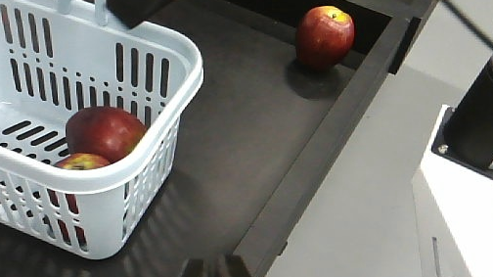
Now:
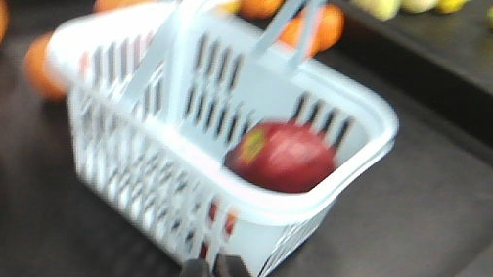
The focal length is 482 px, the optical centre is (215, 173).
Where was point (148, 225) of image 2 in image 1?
[6, 218]
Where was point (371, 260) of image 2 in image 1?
[227, 178]
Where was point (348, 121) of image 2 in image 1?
[166, 62]
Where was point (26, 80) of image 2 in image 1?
out of view
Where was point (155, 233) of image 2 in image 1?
[15, 224]
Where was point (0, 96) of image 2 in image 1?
out of view
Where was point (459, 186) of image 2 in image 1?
[293, 82]
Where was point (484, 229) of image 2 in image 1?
[319, 116]
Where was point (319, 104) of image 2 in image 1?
[134, 53]
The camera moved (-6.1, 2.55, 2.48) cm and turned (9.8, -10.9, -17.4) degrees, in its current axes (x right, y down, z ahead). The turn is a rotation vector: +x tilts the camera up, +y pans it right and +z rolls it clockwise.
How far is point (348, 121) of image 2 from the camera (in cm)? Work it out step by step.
In image 1: (166, 62)
Lens distortion: small
Without the rotation = (166, 62) rotated by (-9.8, 10.9, 17.4) degrees = (279, 149)
Shift in x = 279 - 348 = -69 px
Pixels from centre = 279 - 215 = 64 px
Depth = (focal length × move right - pixels from centre × move ahead) / shift = (482 × (-6.1) - 64 × 2.48) / (-69) = (-2940.2 - 158.72) / (-69) = -3098.92 / (-69) = 44.9 cm
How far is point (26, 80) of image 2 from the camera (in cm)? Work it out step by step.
In image 1: out of view, so can't triangulate
Depth ≈ 61.5 cm
